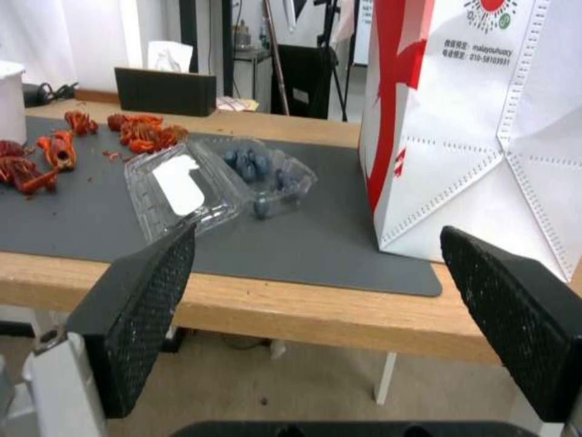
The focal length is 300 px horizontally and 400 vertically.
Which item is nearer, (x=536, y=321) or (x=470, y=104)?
(x=536, y=321)

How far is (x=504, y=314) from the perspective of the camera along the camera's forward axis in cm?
8.5

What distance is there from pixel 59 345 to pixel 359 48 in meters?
2.667

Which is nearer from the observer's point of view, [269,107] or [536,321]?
[536,321]

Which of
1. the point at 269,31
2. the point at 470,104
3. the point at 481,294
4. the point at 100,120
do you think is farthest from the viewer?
the point at 269,31

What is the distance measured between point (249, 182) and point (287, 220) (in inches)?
4.34

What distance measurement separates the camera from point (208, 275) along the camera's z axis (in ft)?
0.883

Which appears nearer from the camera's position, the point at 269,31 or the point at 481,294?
the point at 481,294

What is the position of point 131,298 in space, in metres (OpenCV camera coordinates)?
(-0.042, 0.015, 0.076)

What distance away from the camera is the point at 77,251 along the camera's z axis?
28.2cm

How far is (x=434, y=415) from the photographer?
42.43 inches

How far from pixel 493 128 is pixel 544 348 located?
0.234 m

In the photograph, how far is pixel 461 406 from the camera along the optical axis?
3.647ft

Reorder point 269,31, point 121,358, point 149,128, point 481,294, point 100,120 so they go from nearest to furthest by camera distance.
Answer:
1. point 121,358
2. point 481,294
3. point 149,128
4. point 100,120
5. point 269,31

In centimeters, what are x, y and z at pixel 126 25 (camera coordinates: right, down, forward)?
(-43.4, -38.2, 75.6)

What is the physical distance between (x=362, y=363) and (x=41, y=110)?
1.213m

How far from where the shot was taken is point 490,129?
0.258 metres

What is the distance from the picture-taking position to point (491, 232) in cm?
28.9

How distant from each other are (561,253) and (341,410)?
2.991 ft

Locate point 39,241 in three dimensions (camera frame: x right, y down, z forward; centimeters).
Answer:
(-25.2, 1.6, 28.9)

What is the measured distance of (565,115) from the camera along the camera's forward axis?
0.252 meters

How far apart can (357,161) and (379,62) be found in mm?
204

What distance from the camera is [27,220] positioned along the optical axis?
317 mm
